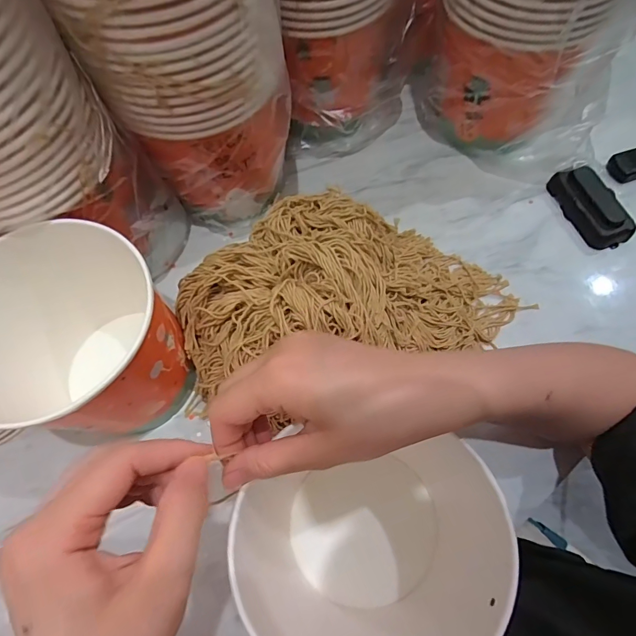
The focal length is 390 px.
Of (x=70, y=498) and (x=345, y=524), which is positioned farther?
(x=345, y=524)

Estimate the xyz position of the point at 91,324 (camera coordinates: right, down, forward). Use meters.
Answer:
(-0.237, 0.011, 0.429)

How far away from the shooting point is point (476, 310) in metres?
0.41

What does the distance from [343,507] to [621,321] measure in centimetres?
35.0

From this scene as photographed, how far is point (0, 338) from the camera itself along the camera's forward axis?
13.96 inches

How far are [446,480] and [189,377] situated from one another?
10.26 inches

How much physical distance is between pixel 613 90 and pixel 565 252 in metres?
0.42

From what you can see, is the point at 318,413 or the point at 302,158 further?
the point at 302,158

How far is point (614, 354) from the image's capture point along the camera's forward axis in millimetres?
284

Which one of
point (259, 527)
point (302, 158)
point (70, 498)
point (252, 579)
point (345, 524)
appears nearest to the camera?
point (70, 498)

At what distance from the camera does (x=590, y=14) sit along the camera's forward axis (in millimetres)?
357

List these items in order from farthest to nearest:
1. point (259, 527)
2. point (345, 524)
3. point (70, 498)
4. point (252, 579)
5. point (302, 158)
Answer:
point (302, 158) > point (345, 524) > point (259, 527) > point (252, 579) > point (70, 498)

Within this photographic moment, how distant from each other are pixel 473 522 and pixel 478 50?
17.57 inches

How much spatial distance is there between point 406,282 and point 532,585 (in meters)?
0.26

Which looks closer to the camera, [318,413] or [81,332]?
[318,413]

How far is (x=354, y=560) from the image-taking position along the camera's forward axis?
0.31 m

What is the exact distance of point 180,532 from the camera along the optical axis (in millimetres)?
169

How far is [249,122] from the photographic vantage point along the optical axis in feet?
1.25

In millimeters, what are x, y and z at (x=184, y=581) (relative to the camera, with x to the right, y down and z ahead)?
(-58, 115, 161)

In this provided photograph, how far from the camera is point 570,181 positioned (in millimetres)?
453

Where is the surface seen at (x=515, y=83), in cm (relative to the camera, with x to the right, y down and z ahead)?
(19.7, -22.7, 40.5)

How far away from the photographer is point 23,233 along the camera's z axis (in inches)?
13.38

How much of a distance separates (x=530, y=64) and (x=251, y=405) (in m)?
0.40
